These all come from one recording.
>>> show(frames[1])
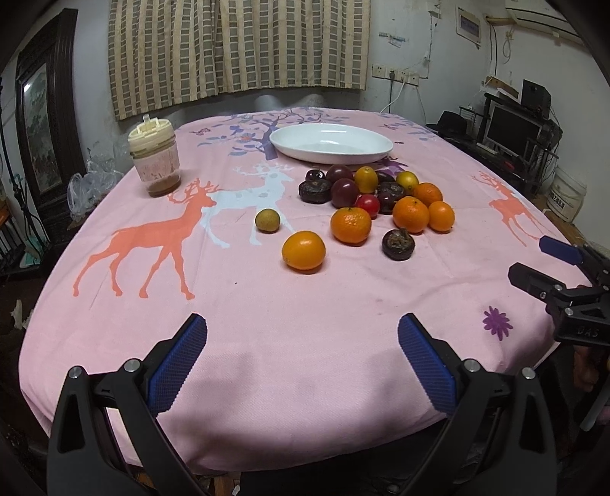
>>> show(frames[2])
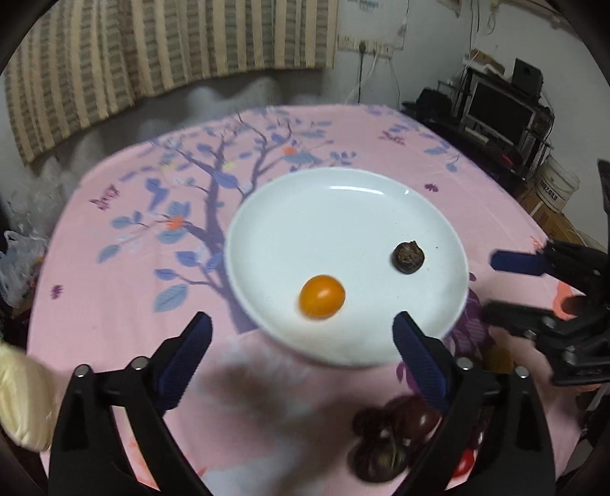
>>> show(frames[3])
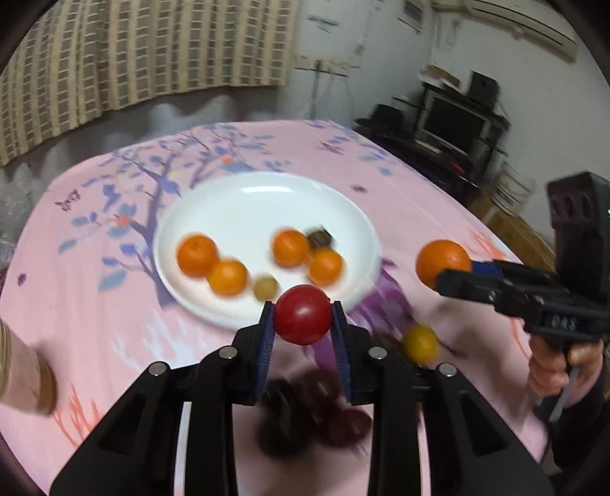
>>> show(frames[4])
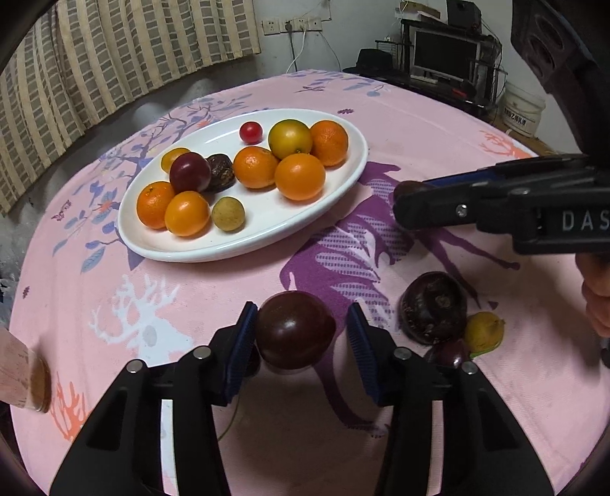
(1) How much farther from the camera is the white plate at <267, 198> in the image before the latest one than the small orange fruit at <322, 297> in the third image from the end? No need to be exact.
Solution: 6 inches.
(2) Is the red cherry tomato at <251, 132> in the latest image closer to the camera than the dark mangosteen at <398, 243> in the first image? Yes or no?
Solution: No.
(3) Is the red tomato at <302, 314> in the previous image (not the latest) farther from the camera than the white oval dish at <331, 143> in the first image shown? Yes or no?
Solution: No.
